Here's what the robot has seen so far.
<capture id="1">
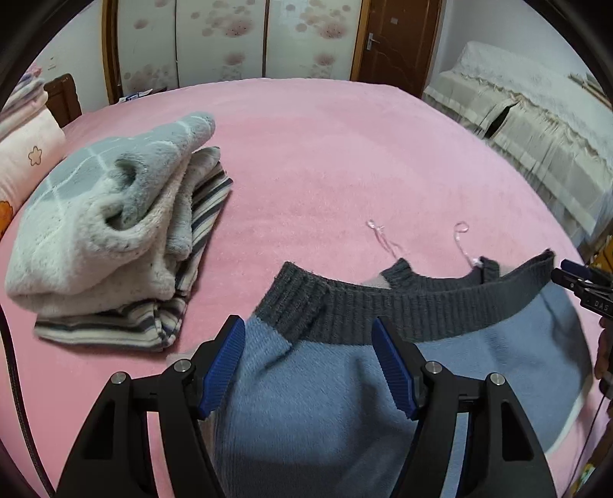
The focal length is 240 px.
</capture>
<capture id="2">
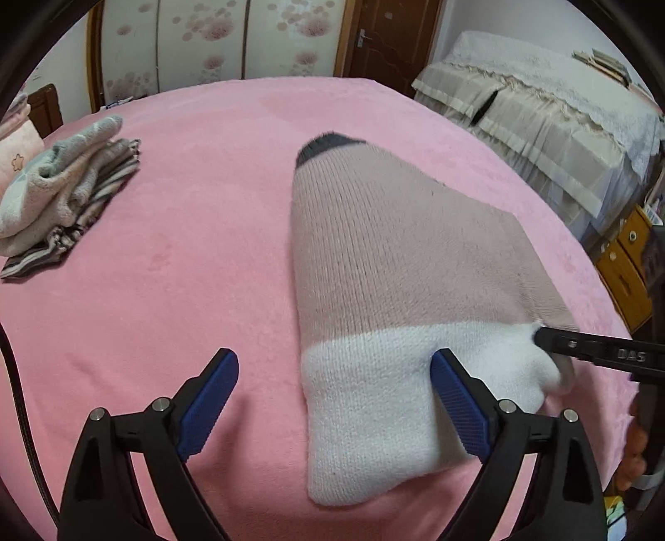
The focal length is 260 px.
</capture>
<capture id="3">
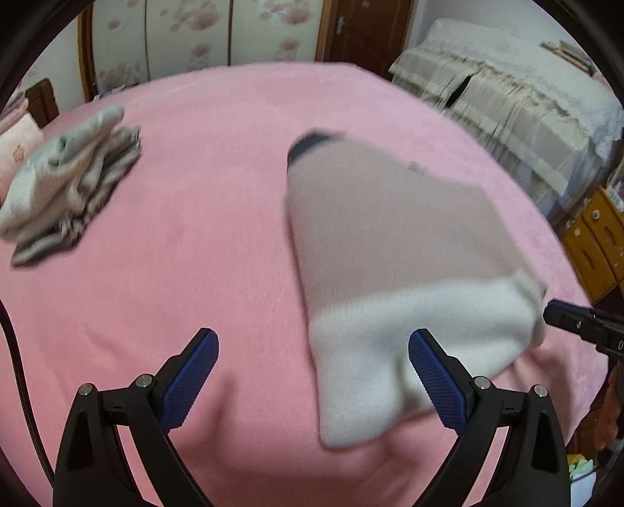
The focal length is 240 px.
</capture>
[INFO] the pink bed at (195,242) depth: 21 cm
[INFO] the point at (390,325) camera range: 12 cm
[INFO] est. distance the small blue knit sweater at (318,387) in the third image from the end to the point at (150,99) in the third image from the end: 135 cm
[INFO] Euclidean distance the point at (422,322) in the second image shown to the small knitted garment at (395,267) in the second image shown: 3 cm
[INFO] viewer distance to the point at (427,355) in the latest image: 9 cm
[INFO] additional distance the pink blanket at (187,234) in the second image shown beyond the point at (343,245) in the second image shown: 8 cm
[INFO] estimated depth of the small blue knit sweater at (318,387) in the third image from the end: 12 cm
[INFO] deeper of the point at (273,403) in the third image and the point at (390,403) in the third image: the point at (273,403) in the third image
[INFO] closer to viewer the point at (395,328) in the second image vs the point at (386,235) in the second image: the point at (395,328) in the second image
